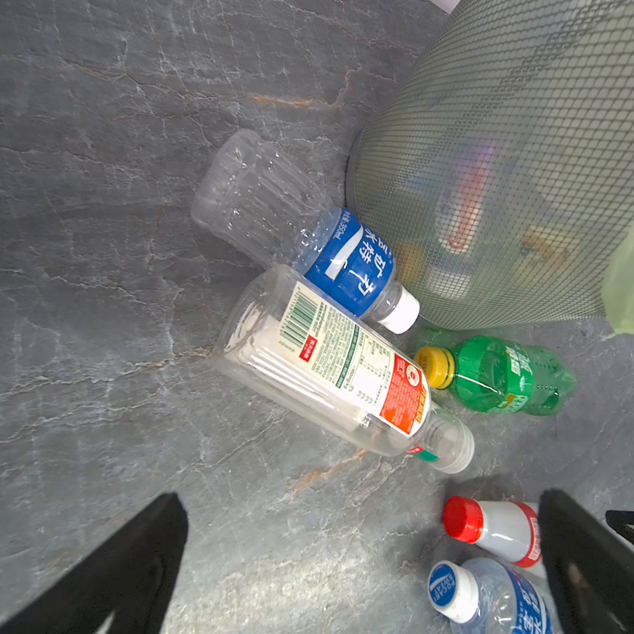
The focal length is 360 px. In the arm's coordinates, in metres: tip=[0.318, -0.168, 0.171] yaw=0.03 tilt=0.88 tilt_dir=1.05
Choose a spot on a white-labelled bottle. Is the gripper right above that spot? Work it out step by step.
White-labelled bottle: pixel (335, 373)
Where the gripper would land: (219, 453)
Error right in the picture ≈ 0.040 m
Error up in the picture ≈ 0.043 m
Picture right, in the arm's axes = (cos(yaw), sin(yaw)) = (cos(0.03), sin(0.03)) = (1.000, 0.030)
Picture up, in the arm's axes = (-sin(yaw), cos(yaw)) = (-0.030, 1.000)
Move = error right × picture right + error up × picture up = 0.040 × (1.000, 0.030) + 0.043 × (-0.030, 1.000) = (0.039, 0.044) m
New position = tip + move = (0.318, -0.168) + (0.039, 0.044) = (0.357, -0.124) m
Distance to move = √(0.039² + 0.044²) = 0.059 m
Lined up (within 0.02 m)? 0.059 ≥ 0.02, so no
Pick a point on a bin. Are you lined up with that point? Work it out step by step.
Bin: pixel (554, 138)
Where the gripper would land: (219, 453)
Error right in the picture ≈ 0.090 m
Error up in the picture ≈ 0.131 m
Picture right, in the arm's axes = (cos(yaw), sin(yaw)) = (cos(0.03), sin(0.03)) = (1.000, 0.030)
Picture up, in the arm's axes = (-sin(yaw), cos(yaw)) = (-0.030, 1.000)
Move = error right × picture right + error up × picture up = 0.090 × (1.000, 0.030) + 0.131 × (-0.030, 1.000) = (0.086, 0.134) m
New position = tip + move = (0.318, -0.168) + (0.086, 0.134) = (0.404, -0.034) m
Distance to move = √(0.086² + 0.134²) = 0.159 m
Lined up (within 0.02 m)? 0.159 ≥ 0.02, so no
